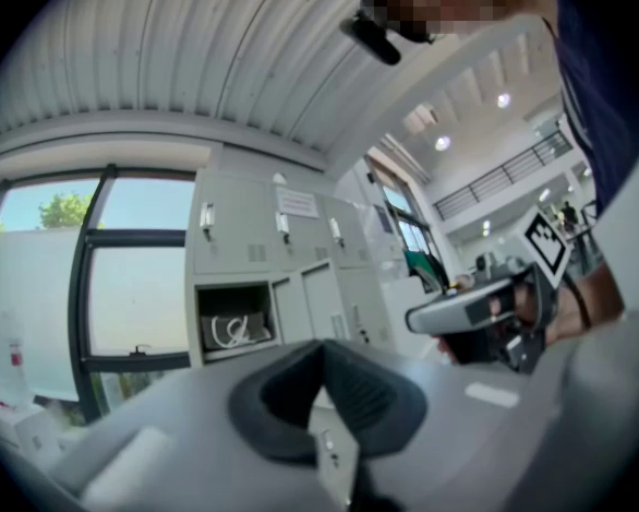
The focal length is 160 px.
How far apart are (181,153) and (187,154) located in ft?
0.16

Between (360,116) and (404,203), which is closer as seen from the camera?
(360,116)

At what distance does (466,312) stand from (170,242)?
1451mm

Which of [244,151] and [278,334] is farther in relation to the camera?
[244,151]

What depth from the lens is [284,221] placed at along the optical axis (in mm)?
683

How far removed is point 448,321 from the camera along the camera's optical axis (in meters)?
0.11

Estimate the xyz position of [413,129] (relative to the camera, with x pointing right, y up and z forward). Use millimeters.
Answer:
(2706, 3663, 3670)

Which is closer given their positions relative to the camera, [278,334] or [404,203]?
[278,334]

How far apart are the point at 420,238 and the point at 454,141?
4239 mm

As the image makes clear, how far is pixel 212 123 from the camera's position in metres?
1.05

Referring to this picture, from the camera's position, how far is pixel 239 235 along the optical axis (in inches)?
21.71

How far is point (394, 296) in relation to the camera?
905 mm

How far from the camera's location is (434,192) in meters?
5.13

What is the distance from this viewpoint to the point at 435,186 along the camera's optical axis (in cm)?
508.2

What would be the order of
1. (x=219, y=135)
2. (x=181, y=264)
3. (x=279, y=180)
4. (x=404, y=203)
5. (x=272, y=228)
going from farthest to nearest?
(x=404, y=203), (x=219, y=135), (x=181, y=264), (x=279, y=180), (x=272, y=228)

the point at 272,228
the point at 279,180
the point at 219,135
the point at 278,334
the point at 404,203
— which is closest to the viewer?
the point at 278,334

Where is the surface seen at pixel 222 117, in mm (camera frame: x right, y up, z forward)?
(-878, 1269, 1111)

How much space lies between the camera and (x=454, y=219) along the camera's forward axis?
15.347 feet

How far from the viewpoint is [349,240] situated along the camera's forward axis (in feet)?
2.91

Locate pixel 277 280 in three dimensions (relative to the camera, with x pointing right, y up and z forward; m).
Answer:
(-0.139, -0.080, 0.531)

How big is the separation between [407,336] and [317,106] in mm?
2018

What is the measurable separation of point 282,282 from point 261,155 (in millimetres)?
1431

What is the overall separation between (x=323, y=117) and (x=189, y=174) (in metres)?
1.41
